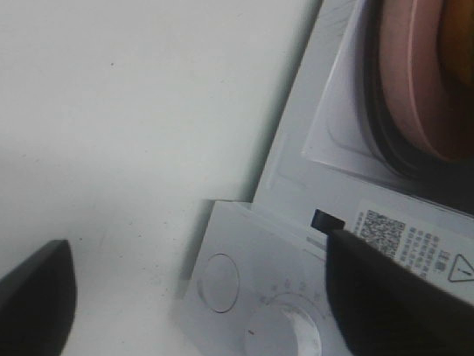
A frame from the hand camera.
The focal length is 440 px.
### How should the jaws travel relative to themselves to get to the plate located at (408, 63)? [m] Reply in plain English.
I'd say 0.128 m right, 0.029 m up and 0.154 m forward.

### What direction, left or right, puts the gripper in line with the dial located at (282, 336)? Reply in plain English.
Pretty sure it's right.

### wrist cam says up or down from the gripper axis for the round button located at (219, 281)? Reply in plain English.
Looks like down.

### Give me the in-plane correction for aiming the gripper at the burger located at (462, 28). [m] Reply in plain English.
I'd say 0.188 m right and 0.043 m up.

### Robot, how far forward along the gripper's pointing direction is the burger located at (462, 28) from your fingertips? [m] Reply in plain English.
About 0.208 m.

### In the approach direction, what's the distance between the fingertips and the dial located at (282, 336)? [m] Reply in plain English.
About 0.069 m.

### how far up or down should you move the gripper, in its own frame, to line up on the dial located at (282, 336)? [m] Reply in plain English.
Estimate: 0.091 m down.

